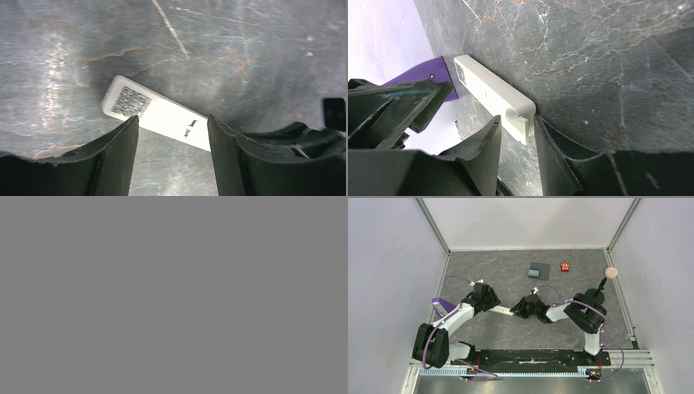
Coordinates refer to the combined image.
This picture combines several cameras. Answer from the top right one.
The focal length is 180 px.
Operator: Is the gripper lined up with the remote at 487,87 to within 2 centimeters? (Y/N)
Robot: N
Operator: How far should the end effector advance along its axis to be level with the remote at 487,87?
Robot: ~3.9 centimeters
